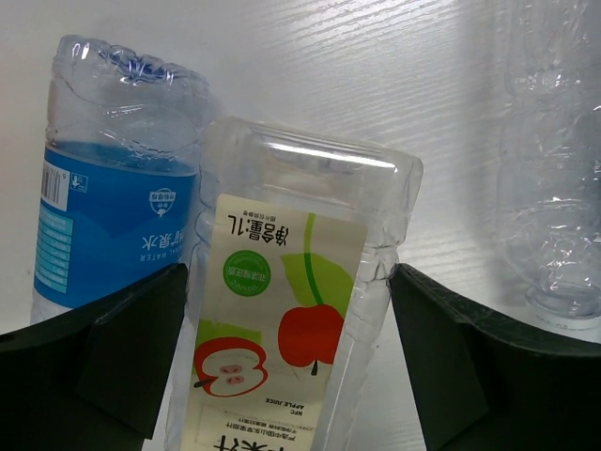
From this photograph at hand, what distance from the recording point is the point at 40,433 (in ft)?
0.226

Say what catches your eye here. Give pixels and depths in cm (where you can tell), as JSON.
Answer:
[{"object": "clear apple-label bottle", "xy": [283, 311]}, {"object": "blue-label bottle", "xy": [104, 216], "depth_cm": 14.6}]

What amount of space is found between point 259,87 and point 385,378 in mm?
182

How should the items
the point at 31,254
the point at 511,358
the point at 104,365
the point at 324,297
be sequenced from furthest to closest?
the point at 31,254
the point at 324,297
the point at 104,365
the point at 511,358

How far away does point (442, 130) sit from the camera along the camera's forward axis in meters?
0.187

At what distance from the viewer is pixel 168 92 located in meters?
0.155

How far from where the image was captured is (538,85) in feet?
0.585

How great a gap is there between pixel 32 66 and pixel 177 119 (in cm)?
10.1

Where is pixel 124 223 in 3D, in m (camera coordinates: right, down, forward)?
(-0.073, -0.003, 0.148)

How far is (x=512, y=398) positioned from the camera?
65mm

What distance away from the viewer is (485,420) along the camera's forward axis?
0.244 feet

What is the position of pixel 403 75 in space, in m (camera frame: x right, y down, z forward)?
(0.050, -0.077, 0.182)

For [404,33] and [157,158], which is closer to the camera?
[157,158]

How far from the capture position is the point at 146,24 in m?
0.183

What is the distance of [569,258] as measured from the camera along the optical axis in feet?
0.586

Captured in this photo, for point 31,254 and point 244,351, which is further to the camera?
point 31,254

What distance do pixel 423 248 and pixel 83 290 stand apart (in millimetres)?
167

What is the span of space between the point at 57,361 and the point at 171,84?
121 millimetres
